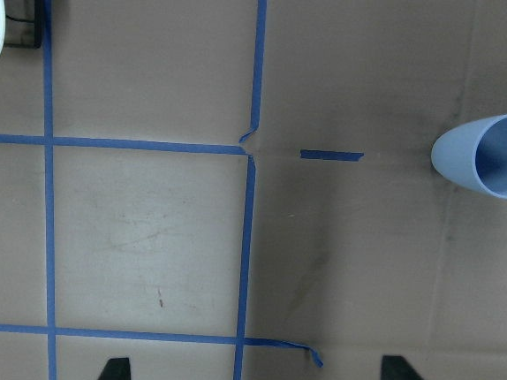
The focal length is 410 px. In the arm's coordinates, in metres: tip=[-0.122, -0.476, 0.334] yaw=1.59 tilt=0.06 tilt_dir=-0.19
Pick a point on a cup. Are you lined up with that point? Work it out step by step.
Cup: at (468, 155)
Where the gripper would land: (240, 214)
Offset right in the image ≈ 0.214 m
Offset up in the image ≈ 0.071 m
Image right, in the arm's axes = (cos(yaw), sin(yaw)) = (cos(1.59), sin(1.59)) = (-0.019, 1.000)
Image up, in the arm's axes = (-sin(yaw), cos(yaw)) = (-1.000, -0.019)
Move = offset right × image right + offset up × image up = 0.214 × (-0.019, 1.000) + 0.071 × (-1.000, -0.019) = (-0.075, 0.213) m
Target = tip + move = (-0.122, -0.476) + (-0.075, 0.213) = (-0.197, -0.263) m
Length of the move = √((-0.075)² + 0.213²) = 0.226 m
Lined up (within 0.02 m)? 0.226 ≥ 0.02, so no
